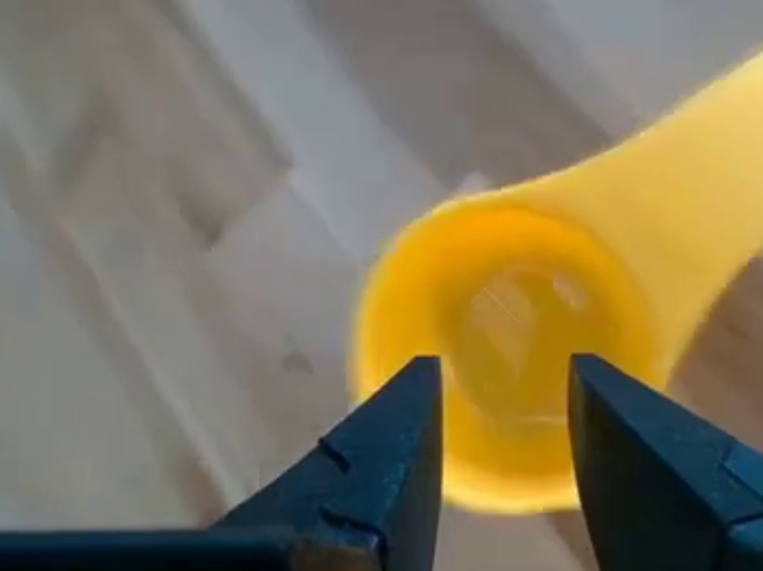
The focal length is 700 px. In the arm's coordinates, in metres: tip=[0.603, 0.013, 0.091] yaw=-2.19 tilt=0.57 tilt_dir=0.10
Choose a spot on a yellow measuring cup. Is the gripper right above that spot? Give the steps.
Yellow measuring cup: pixel (578, 262)
Going straight down, the gripper lands at: (611, 349)
Error right in the image ≈ -0.003 m
Error up in the image ≈ 0.022 m
Image right, in the arm's axes = (cos(yaw), sin(yaw)) = (cos(-2.19), sin(-2.19)) = (-0.580, -0.814)
Image up, in the arm's axes = (-sin(yaw), cos(yaw)) = (0.814, -0.580)
Move = error right × image right + error up × image up = -0.003 × (-0.580, -0.814) + 0.022 × (0.814, -0.580) = (0.020, -0.010) m
Target = tip + move = (0.603, 0.013) + (0.020, -0.010) = (0.623, 0.003) m
Length of the move = √(0.020² + (-0.010)²) = 0.022 m
Lined up (within 0.02 m)? 0.022 ≥ 0.02, so no
